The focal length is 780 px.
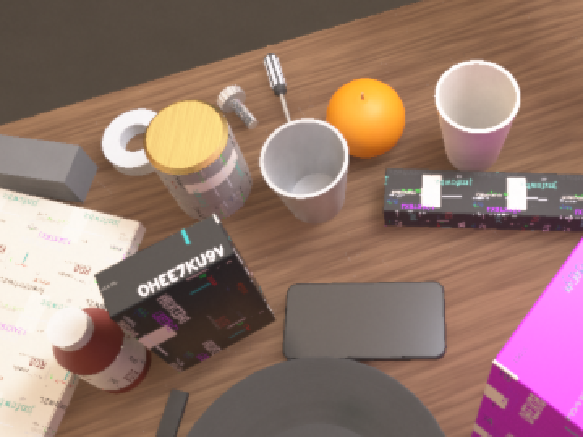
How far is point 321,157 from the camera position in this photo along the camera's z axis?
748mm

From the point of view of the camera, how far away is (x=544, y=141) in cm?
75.1

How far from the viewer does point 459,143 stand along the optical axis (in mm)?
689

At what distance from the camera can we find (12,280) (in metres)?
0.764

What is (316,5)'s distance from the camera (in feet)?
4.474

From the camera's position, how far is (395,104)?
727mm

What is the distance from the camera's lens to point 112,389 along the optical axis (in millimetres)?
708

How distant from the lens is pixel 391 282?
71.5cm

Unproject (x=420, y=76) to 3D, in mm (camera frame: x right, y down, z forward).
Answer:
(134, -148, 803)

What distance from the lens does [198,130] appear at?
0.689 meters
